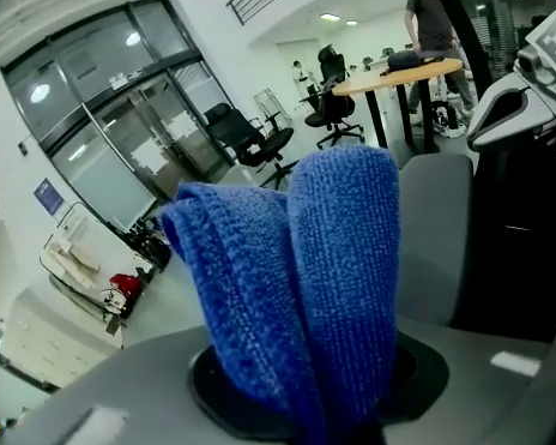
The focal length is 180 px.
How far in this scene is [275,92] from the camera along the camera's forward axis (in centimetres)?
454.9

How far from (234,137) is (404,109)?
5.811 ft

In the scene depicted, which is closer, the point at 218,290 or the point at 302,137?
the point at 218,290

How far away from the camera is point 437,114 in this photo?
4.048 feet

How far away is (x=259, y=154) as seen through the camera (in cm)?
188.5

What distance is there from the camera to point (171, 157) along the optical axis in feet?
10.64

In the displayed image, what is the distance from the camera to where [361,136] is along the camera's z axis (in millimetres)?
2010

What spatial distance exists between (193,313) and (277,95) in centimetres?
547.0

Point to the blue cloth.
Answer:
[307,278]

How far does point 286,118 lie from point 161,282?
482.9cm

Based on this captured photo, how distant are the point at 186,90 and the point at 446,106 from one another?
4.50 meters

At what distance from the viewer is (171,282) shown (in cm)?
217.1

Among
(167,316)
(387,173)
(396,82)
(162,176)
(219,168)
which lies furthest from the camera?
(219,168)

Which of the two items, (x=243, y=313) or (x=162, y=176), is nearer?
(x=243, y=313)

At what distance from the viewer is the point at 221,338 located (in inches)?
3.98

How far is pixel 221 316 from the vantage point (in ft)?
0.33

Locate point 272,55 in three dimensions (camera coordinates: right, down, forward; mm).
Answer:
(-383, -4830, 4204)

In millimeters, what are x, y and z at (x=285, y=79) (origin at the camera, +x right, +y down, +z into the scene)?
(65, -4387, 4741)
